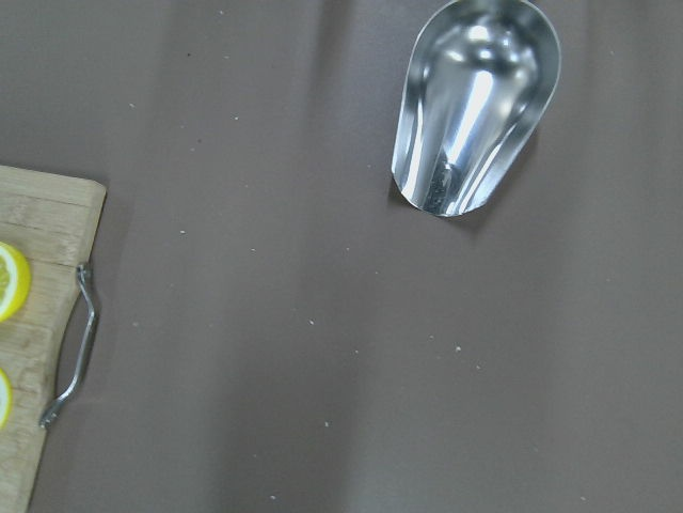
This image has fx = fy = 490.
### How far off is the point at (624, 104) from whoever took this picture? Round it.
36 cm.

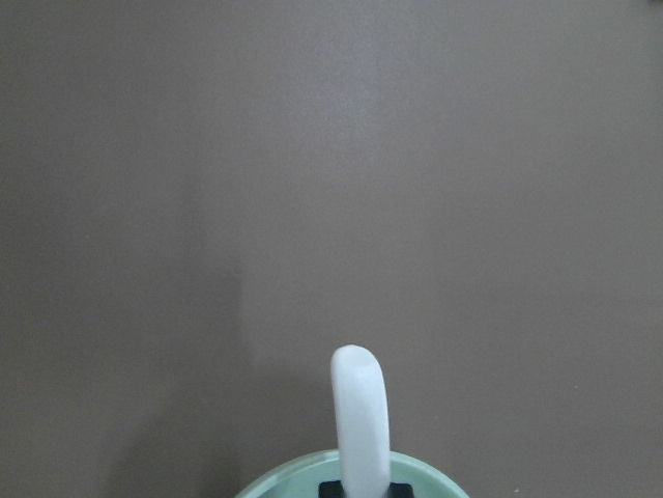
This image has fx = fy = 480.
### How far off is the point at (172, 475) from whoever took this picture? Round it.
21 cm.

